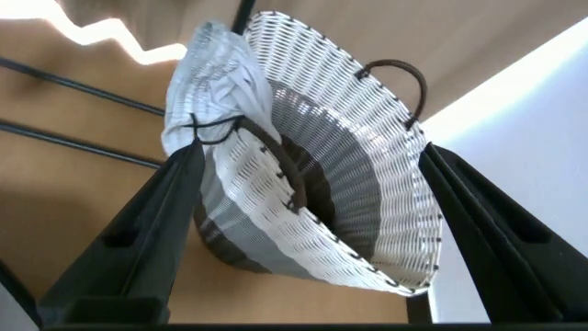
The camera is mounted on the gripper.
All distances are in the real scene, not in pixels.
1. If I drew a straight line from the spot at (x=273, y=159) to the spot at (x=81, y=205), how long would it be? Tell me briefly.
It comes to 51.5 centimetres.
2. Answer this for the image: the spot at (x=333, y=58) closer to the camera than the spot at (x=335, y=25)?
Yep
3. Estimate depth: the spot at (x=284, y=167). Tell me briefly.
The spot at (x=284, y=167) sits about 35.0 centimetres away.
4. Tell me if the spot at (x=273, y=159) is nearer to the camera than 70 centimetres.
Yep
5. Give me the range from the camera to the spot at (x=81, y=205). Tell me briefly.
63.4 centimetres from the camera.
